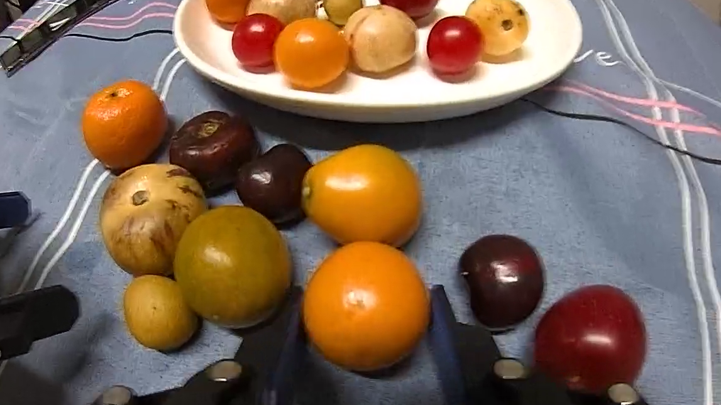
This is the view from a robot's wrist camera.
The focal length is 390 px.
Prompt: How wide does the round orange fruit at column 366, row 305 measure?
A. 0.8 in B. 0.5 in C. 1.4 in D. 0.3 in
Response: C.

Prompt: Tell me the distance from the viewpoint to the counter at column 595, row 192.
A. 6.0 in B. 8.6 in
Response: A.

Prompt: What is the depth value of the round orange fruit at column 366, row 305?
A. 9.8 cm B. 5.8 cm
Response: A.

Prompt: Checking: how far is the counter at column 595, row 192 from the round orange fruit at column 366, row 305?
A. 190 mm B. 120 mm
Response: B.

